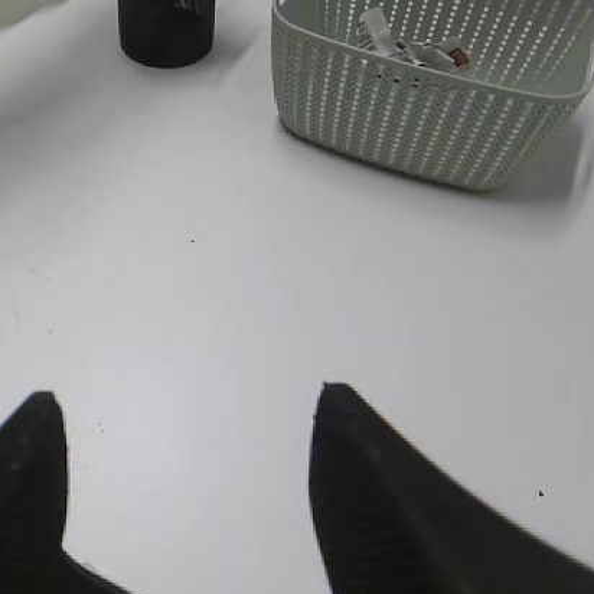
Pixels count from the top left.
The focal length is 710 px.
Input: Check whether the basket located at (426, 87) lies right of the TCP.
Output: Yep.
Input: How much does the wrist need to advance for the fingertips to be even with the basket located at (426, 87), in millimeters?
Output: 336 mm.
